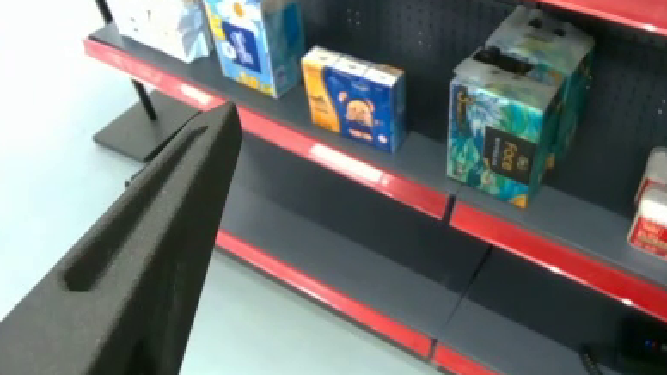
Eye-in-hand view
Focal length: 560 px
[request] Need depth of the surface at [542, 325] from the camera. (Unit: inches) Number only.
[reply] 40.5
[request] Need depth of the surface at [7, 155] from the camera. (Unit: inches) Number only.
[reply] 63.1
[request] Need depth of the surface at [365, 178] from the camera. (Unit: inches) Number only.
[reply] 34.7
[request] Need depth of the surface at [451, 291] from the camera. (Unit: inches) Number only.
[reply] 43.1
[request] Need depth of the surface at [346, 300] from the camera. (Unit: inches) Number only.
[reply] 43.8
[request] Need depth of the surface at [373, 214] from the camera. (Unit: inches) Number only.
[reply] 48.5
